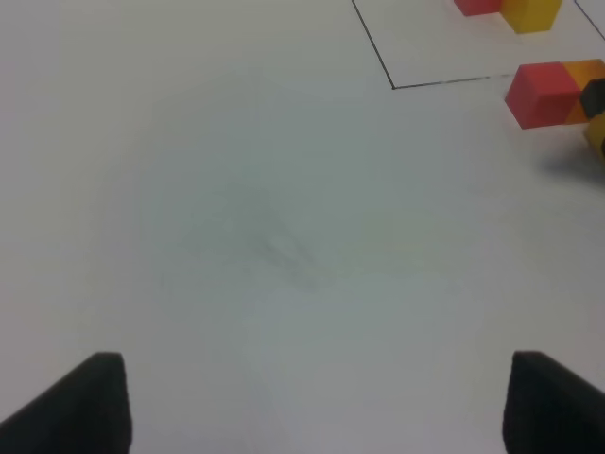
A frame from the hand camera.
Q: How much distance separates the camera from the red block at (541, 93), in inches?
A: Roughly 15.2 inches
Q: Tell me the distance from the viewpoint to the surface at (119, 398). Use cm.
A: Roughly 11.9 centimetres
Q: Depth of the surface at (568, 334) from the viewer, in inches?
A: Roughly 11.9 inches
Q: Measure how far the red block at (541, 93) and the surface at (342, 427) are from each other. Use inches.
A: Roughly 10.2 inches
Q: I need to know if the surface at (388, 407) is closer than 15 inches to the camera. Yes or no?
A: Yes
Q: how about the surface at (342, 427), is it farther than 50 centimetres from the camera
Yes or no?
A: No
